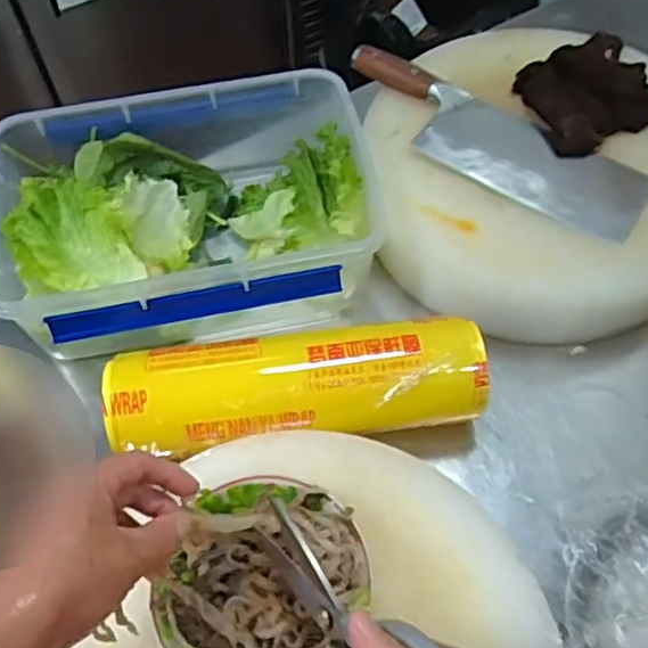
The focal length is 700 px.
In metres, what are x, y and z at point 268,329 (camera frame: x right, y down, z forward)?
(-0.055, 0.006, 0.698)

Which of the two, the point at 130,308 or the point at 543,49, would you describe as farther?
the point at 543,49

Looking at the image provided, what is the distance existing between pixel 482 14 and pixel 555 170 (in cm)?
85.8

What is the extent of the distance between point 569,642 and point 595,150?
0.425 m

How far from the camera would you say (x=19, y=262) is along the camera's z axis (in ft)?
2.042

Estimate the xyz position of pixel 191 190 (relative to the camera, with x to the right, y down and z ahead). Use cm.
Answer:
(-13.4, -13.4, 71.4)

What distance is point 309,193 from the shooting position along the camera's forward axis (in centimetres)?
72.9

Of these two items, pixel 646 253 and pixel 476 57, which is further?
pixel 476 57

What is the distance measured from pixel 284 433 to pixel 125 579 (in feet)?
0.782

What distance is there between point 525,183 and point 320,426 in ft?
0.983

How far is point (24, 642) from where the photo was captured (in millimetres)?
293

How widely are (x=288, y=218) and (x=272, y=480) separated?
1.046 ft

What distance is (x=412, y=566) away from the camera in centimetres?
50.9

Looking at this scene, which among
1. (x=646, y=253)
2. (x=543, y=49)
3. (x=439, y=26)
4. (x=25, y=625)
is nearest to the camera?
(x=25, y=625)

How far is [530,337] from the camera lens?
65.1 cm

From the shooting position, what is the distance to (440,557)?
505mm

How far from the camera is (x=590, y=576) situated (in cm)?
51.2

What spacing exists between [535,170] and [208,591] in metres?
0.466

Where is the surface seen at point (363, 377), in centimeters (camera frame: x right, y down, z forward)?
(3.2, 4.3, 56.0)

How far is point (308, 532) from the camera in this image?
466 mm

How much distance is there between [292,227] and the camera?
0.722m

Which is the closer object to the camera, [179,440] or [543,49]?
[179,440]

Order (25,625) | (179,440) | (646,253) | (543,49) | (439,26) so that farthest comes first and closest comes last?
1. (439,26)
2. (543,49)
3. (646,253)
4. (179,440)
5. (25,625)
